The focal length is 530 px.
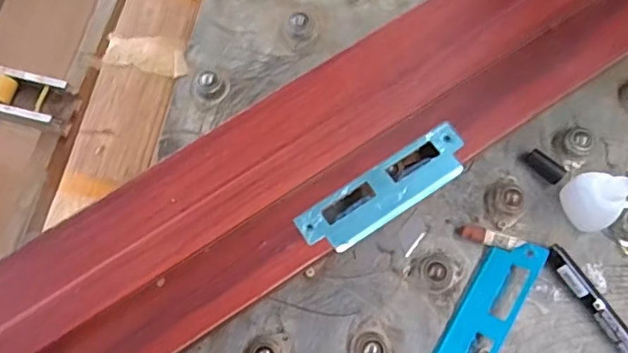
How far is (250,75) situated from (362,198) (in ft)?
0.531

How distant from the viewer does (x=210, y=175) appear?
0.402 meters

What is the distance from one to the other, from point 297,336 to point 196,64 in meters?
0.254

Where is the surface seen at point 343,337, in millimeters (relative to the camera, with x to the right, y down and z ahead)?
(22, 124, 410)

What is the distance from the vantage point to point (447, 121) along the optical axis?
1.374 feet

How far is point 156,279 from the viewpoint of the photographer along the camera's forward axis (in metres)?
0.380

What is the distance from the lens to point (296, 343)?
1.341 ft

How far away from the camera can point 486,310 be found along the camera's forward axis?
0.407m

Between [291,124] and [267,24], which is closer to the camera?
[291,124]

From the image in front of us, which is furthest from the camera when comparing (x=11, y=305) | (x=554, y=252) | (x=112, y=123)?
(x=112, y=123)

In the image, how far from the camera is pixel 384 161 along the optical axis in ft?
1.342

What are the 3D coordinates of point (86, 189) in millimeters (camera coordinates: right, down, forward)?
(-192, 11, 444)

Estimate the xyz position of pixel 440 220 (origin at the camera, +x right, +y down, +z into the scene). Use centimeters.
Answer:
(10.3, 3.6, 43.7)

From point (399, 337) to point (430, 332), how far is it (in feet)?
0.079

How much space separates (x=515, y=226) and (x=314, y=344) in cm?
18.7

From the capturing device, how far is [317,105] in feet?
1.361

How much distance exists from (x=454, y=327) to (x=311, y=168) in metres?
0.165

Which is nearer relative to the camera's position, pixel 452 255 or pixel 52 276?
pixel 52 276

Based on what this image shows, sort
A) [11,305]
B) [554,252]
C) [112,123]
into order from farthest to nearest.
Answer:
[112,123], [554,252], [11,305]

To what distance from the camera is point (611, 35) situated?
0.436 meters

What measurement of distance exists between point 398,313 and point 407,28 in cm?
22.9

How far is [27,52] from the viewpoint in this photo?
1292mm
